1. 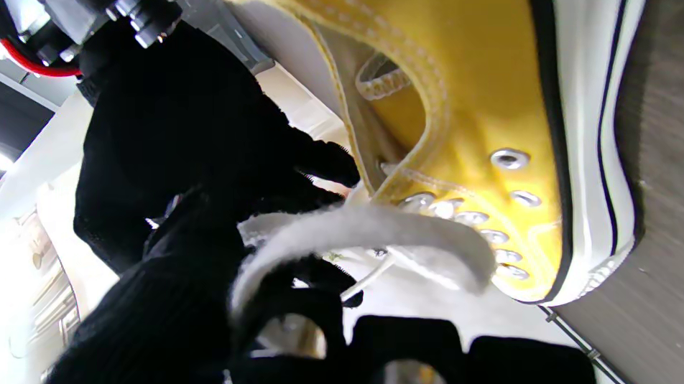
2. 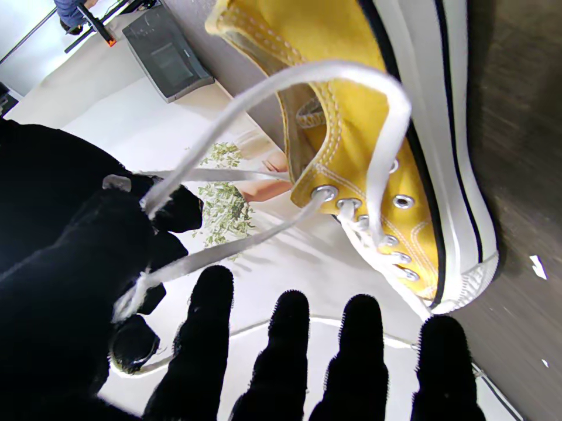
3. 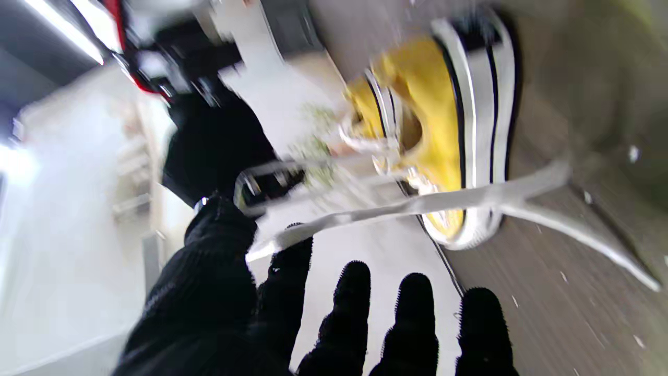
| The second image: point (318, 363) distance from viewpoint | 431 mm. |
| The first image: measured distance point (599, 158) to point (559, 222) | 23 mm. |
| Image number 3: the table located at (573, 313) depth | 205 mm. |
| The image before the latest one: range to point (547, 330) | 179 mm. |
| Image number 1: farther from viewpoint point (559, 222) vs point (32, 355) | Point (32, 355). |
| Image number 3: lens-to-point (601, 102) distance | 122 mm. |
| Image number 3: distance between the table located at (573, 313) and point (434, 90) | 193 mm. |
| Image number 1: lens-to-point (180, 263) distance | 95 mm. |
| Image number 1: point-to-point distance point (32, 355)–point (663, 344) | 835 mm. |
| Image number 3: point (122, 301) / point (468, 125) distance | 686 mm. |
